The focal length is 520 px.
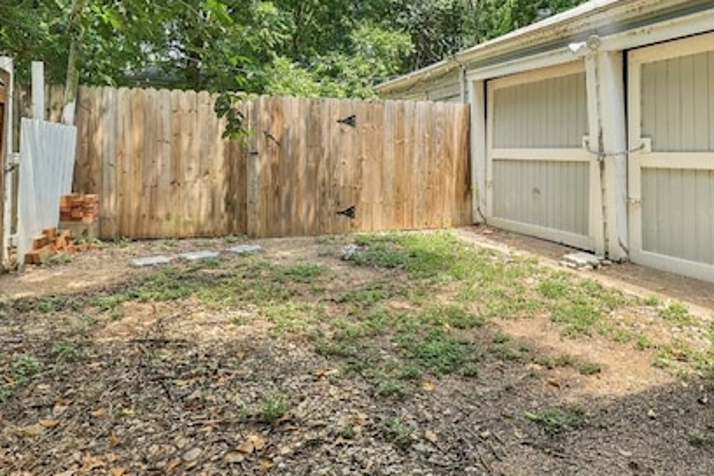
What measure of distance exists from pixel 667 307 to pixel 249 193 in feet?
14.4

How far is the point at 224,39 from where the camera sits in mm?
2897

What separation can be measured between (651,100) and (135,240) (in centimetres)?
527

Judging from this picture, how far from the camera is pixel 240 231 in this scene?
6.20m

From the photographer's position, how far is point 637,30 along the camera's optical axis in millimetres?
3950

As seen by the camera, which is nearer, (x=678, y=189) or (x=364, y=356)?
(x=364, y=356)

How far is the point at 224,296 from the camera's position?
12.1 feet

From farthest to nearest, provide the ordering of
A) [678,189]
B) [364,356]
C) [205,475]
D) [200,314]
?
[678,189] → [200,314] → [364,356] → [205,475]

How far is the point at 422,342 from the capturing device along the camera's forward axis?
2.81 m

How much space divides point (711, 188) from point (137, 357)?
13.0ft

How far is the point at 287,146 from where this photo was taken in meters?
6.09

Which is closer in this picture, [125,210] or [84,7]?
[84,7]

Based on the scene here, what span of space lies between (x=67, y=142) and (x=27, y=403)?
378 centimetres

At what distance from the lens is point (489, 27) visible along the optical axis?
47.8 ft

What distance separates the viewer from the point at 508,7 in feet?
41.2

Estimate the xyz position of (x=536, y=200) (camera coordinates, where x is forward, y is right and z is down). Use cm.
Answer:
(575, 205, -43)

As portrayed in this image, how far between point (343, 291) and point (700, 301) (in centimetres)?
244

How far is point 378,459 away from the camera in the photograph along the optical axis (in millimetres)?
1788

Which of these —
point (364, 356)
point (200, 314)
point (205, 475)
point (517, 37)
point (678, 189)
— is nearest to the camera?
point (205, 475)

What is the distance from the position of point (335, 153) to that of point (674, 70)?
3.69 metres

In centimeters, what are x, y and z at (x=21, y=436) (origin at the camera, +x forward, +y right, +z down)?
(203, -113, 66)

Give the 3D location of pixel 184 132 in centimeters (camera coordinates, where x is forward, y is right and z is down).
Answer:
(591, -185, -118)

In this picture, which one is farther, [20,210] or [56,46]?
[56,46]
